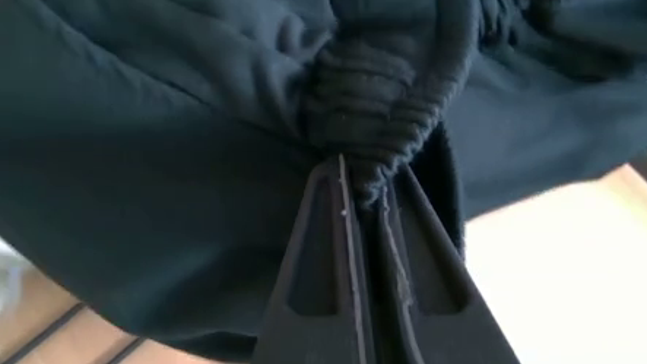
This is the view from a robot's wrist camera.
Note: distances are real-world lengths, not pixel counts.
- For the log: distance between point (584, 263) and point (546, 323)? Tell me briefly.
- Best guess: 0.22 meters.
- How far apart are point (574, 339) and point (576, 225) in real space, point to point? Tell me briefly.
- Somewhere around 0.33 meters.
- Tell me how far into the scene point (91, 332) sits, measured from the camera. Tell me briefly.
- About 1.24 meters from the camera.
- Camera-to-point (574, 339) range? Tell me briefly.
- Somewhere near 1.30 meters.
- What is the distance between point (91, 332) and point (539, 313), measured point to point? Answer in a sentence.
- They're about 1.22 meters apart.
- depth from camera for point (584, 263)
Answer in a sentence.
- I'd estimate 1.38 meters.
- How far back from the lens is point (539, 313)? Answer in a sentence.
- The camera is 1.32 meters from point (539, 313).
